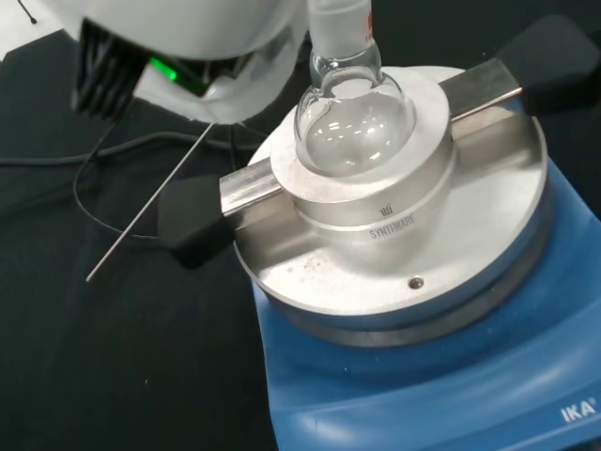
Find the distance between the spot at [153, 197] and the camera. 45.1 cm.
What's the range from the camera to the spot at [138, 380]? 34.8 cm.
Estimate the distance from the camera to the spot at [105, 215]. 45.8 cm.
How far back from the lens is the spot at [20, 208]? 50.3 cm.
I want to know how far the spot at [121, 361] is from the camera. 36.1 cm.
